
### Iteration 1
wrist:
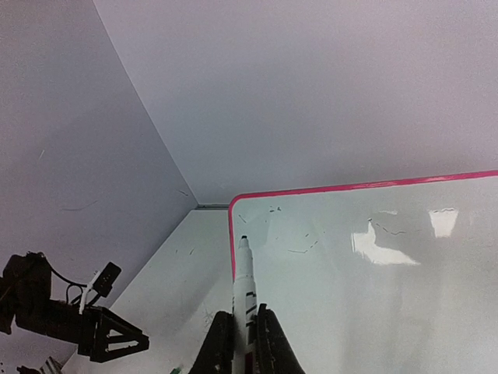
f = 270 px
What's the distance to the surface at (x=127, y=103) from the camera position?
79.5 centimeters


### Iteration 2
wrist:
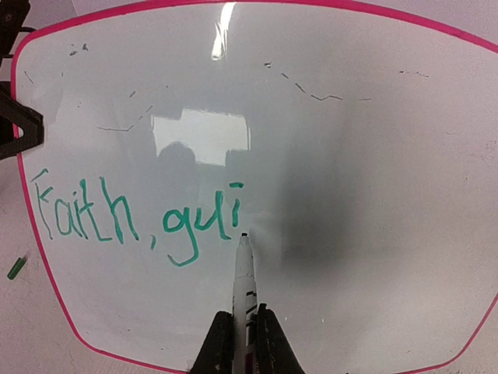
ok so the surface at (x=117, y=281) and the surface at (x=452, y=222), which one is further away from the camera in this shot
the surface at (x=117, y=281)

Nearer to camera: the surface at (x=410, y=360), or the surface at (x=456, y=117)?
the surface at (x=456, y=117)


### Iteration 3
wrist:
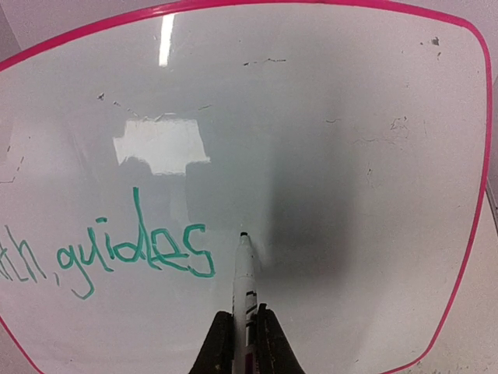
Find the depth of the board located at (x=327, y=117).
12.1 centimeters


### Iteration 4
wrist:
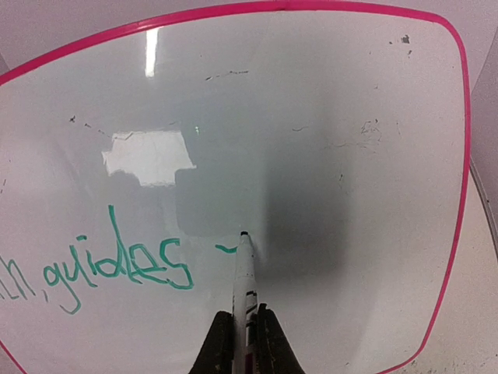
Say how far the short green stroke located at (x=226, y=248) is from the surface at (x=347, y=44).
12.2 centimeters

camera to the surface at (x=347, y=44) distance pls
11.3 centimeters

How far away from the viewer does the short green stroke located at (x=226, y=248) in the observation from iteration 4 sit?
13.9 centimeters

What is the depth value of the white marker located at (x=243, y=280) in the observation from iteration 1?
10.7 centimeters


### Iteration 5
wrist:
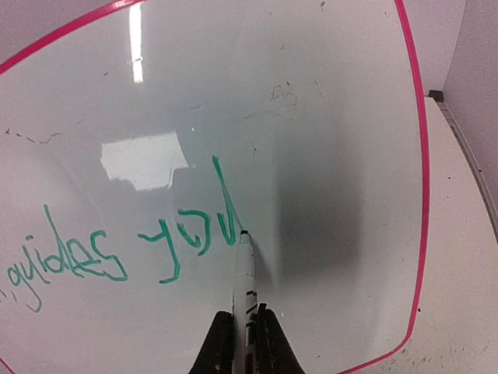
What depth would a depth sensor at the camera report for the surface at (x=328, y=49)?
11.2 centimeters

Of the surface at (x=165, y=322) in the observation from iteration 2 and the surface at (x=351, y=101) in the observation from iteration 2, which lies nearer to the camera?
the surface at (x=351, y=101) in the observation from iteration 2

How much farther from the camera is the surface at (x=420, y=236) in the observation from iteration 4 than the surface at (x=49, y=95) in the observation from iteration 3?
3.2 centimeters

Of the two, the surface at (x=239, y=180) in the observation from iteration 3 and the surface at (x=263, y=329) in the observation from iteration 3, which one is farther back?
the surface at (x=239, y=180) in the observation from iteration 3

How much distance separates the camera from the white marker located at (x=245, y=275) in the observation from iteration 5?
10.9 centimeters

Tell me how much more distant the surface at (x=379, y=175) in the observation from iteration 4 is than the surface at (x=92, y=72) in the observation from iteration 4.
2.3 centimeters

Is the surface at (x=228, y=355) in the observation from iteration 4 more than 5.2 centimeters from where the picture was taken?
yes

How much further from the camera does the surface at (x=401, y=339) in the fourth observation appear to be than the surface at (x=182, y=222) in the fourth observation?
4.2 centimeters

